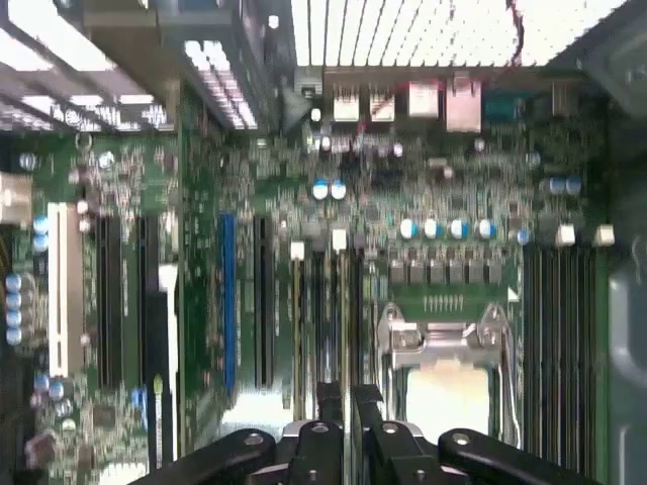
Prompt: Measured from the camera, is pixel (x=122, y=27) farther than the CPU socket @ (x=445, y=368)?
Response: Nope

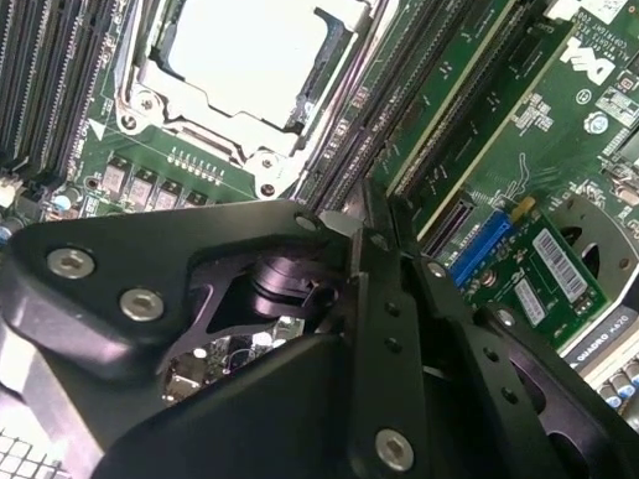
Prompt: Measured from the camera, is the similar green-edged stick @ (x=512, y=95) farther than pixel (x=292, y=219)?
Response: Yep

